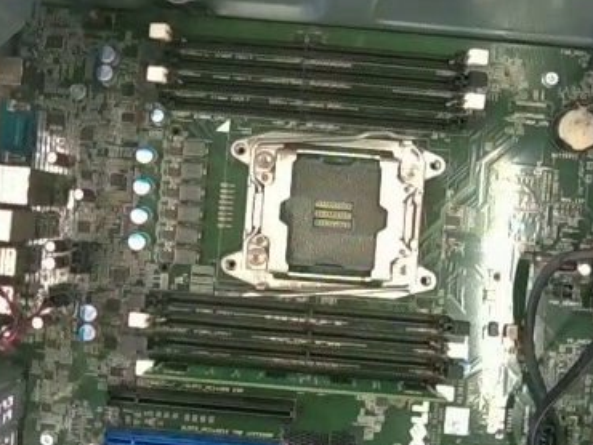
Q1. Depth estimate for pixel x=294, y=216, please.
A1. 30.3 cm

Q2. Determine whether pixel x=505, y=133 is positioned at a distance of less than 20 cm from the camera. Write 1 for yes and 0 for no.
A2. 0

Q3. Can you estimate how far the socket at x=334, y=215 is from pixel x=548, y=12?
A3. 12.9 cm

Q4. depth from camera for the socket at x=334, y=215
A4. 30.3 cm

Q5. How far is pixel x=10, y=282 from where the picture was taken?
A5. 29.3 cm

Q6. What depth would a depth sensor at the camera report for pixel x=449, y=207?
A6. 30.6 cm

Q7. Quick one: depth of pixel x=5, y=410?
A7. 28.7 cm

Q8. Compute the norm of the vector from pixel x=5, y=410 to pixel x=505, y=133.
A8. 26.9 cm

